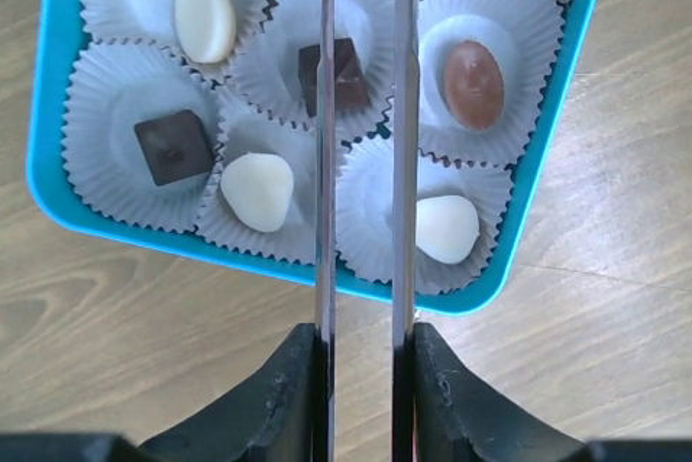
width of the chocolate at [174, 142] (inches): 1
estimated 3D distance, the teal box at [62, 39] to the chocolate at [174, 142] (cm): 5
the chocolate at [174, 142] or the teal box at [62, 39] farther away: chocolate
